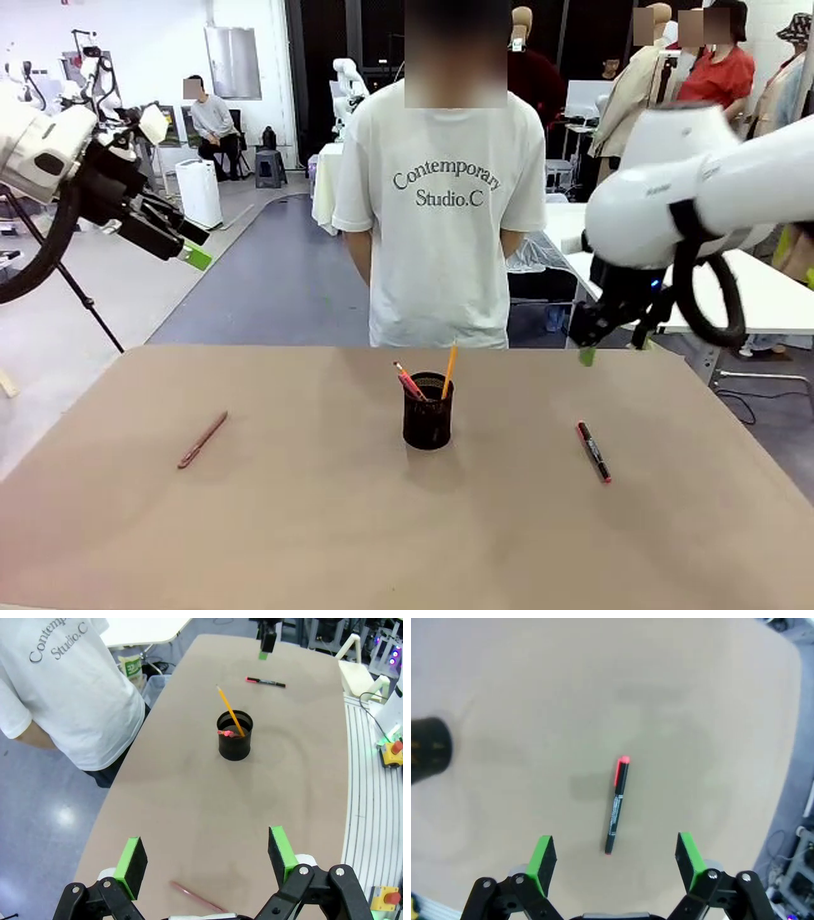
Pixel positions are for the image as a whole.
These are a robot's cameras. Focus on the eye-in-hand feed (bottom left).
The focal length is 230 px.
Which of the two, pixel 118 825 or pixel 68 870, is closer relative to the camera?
pixel 118 825

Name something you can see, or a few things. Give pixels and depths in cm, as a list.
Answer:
- pinkish pen [196,897]: 43.6 cm
- pen holder [234,735]: 49.4 cm

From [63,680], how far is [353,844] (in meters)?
0.946

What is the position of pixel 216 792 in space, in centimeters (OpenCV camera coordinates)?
(3.2, 4.3, 54.4)

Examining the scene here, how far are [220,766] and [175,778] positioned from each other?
4.60 inches

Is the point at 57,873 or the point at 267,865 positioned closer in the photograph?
the point at 267,865

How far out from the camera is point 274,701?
0.652 metres

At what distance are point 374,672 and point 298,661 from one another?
6.422 feet

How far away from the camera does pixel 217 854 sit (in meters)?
0.480

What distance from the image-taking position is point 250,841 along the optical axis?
0.483m

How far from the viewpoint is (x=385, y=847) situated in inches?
21.08

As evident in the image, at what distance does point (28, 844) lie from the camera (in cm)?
150.6

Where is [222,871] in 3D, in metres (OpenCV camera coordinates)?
(0.041, 0.209, 0.461)

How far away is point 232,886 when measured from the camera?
1.456ft

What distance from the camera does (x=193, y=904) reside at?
0.435 metres

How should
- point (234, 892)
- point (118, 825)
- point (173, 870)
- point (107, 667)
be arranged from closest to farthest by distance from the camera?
point (234, 892)
point (173, 870)
point (118, 825)
point (107, 667)

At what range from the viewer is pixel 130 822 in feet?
1.748

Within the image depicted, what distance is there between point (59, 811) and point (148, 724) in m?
1.475
